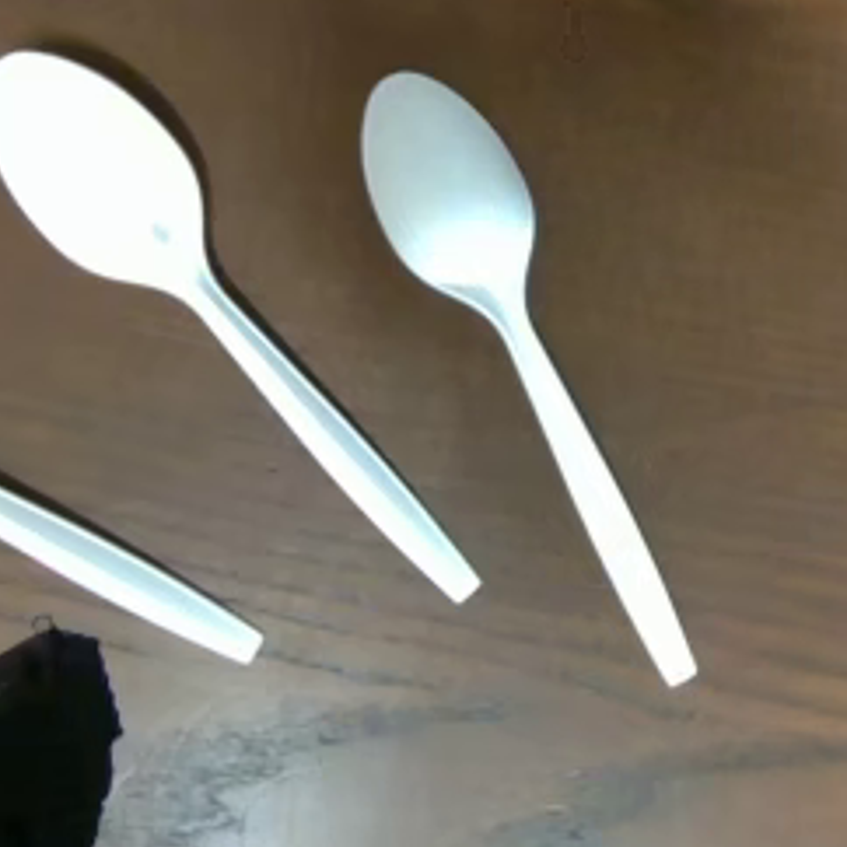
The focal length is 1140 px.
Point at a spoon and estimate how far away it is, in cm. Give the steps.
Pixel: (449, 190)
Edges: (391, 80), (690, 678)
Span in pixels = √((690 - 391)² + (678 - 80)²) = 669 px
Real span ≈ 17.0 cm
Depth = focal length × real span / span in pixels = 1140 × 17.0 / 669 = 29.0 cm
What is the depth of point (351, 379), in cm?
28.5
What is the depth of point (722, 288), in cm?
29.8
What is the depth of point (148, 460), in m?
0.277
